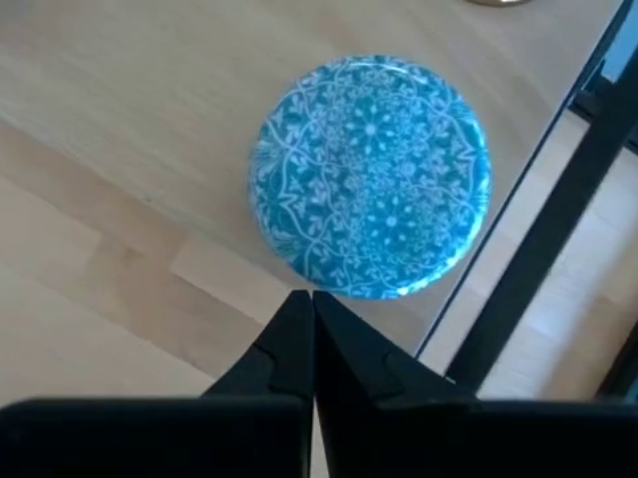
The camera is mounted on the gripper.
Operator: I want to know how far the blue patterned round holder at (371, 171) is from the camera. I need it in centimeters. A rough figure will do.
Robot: 11
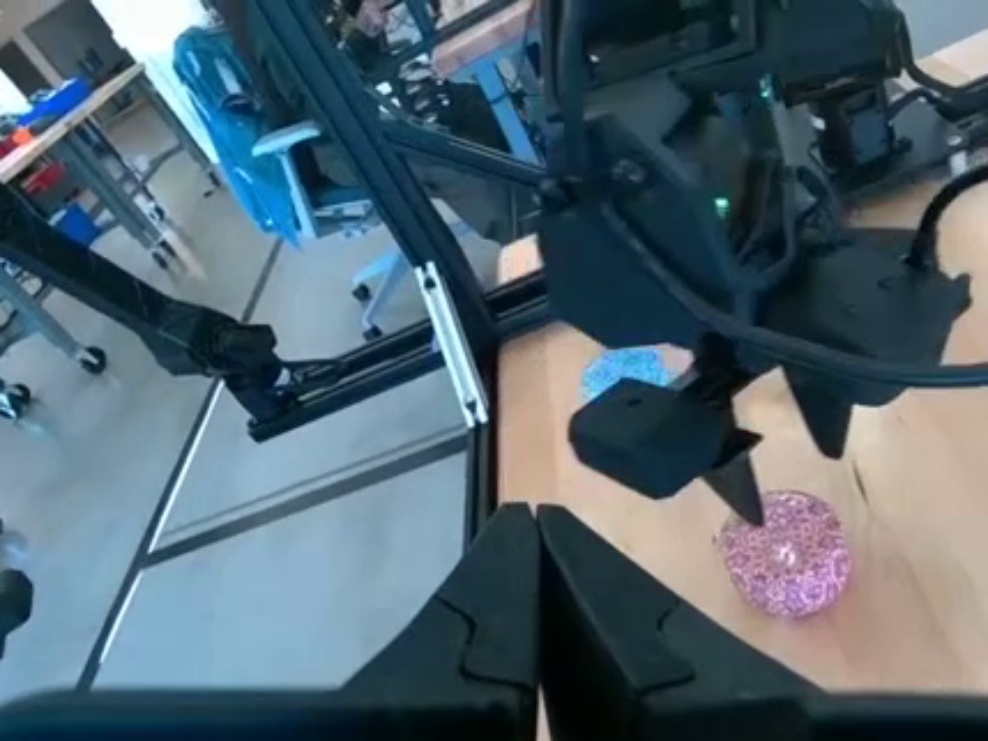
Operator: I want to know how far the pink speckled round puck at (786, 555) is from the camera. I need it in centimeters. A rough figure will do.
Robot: 38
